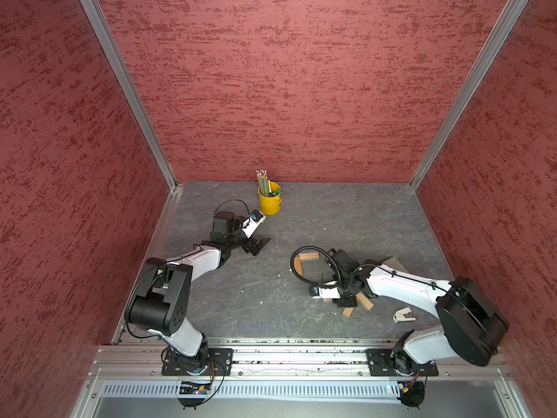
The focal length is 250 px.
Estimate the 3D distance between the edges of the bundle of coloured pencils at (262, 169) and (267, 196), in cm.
11.2
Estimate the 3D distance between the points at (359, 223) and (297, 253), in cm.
47.4
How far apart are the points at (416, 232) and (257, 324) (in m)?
0.743
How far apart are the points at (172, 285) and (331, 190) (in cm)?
89.0
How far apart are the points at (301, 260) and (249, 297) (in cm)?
23.4
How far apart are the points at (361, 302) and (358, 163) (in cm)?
62.2
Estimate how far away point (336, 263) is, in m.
0.732
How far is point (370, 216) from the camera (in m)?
1.119
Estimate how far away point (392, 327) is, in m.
0.826
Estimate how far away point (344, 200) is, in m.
1.180
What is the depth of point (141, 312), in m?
0.462
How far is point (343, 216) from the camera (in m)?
1.119
